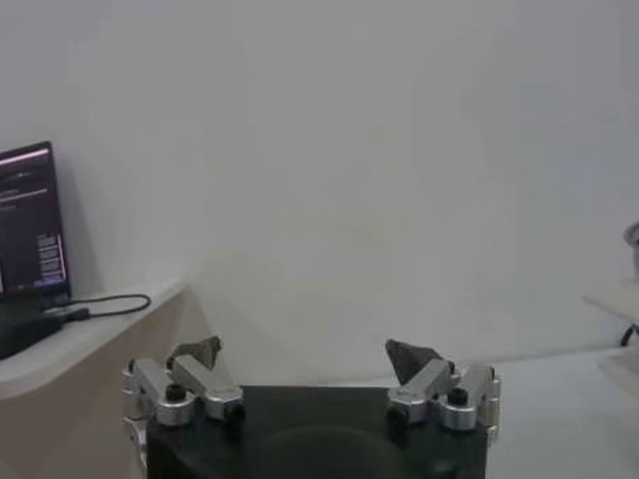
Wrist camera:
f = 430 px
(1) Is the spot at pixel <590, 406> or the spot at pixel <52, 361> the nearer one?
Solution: the spot at pixel <52, 361>
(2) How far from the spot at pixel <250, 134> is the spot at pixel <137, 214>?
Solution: 9.0 inches
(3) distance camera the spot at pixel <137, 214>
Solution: 26.8 inches
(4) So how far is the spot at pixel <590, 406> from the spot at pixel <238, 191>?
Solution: 20.5 inches
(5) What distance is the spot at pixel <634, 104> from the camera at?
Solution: 23.1 inches
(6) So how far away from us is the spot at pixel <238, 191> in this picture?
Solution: 25.9 inches
